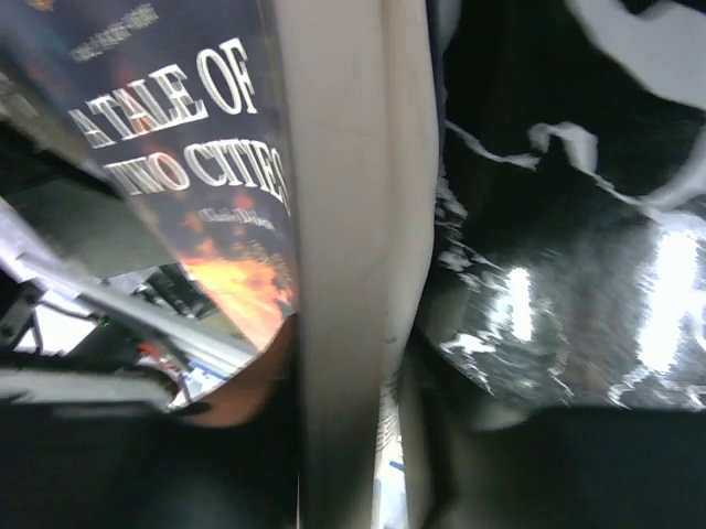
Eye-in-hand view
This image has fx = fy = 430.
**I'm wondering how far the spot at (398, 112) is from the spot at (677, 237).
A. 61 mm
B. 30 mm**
A.

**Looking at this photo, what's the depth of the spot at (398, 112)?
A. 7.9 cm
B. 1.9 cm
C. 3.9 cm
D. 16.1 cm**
A.

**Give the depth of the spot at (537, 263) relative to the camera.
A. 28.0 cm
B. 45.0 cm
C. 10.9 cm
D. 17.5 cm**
C.

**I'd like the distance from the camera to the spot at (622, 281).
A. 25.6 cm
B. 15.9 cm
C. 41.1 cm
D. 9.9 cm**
D.

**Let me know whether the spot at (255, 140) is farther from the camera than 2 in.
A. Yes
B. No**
A.

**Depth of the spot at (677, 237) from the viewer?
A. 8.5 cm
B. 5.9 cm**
A.

